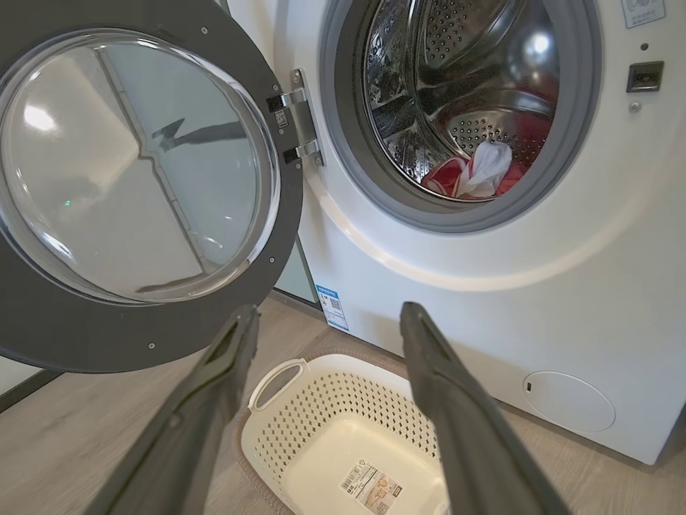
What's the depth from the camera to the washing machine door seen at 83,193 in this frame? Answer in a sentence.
The washing machine door seen at 83,193 has a depth from the camera of 0.393 m.

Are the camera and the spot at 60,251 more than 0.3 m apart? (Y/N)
Y

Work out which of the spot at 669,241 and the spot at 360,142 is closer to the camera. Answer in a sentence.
Of the spot at 360,142 and the spot at 669,241, the one nearer the lens is the spot at 669,241.

